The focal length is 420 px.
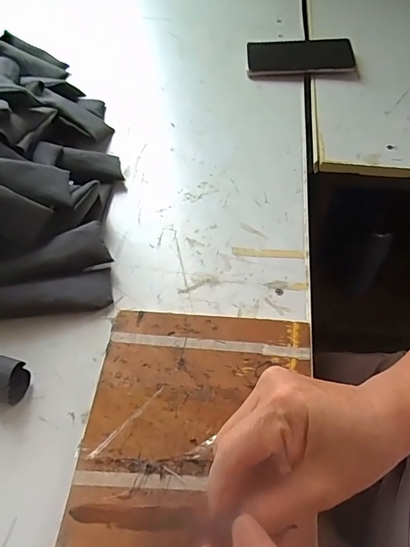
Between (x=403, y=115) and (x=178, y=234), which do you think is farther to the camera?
(x=403, y=115)

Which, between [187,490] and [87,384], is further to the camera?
[87,384]

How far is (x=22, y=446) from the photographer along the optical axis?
371 mm

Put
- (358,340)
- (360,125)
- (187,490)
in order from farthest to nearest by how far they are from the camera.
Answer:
(358,340) → (360,125) → (187,490)

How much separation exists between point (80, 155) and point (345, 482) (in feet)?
1.37

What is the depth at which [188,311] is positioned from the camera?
414 millimetres

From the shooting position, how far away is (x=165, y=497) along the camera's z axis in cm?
33.1

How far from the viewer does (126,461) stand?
346mm

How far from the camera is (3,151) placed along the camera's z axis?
1.406 ft

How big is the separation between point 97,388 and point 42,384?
0.169ft

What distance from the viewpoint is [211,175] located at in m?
0.50

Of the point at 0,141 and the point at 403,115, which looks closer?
the point at 0,141

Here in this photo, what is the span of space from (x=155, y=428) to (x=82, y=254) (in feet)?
0.57

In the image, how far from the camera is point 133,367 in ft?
1.25

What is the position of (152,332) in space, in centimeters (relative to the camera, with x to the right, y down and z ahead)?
(-4.3, 5.0, 39.6)

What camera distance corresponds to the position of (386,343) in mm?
1042

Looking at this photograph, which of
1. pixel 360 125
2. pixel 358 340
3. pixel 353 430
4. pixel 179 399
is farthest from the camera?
pixel 358 340

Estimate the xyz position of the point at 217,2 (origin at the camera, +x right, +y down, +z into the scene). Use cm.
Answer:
(2.4, -49.0, 73.1)

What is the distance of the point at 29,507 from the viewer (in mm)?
349

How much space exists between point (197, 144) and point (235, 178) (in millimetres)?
70

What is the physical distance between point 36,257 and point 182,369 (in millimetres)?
170

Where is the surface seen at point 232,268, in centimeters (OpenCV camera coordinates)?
(3.1, -0.7, 43.6)

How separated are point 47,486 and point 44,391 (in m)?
0.07
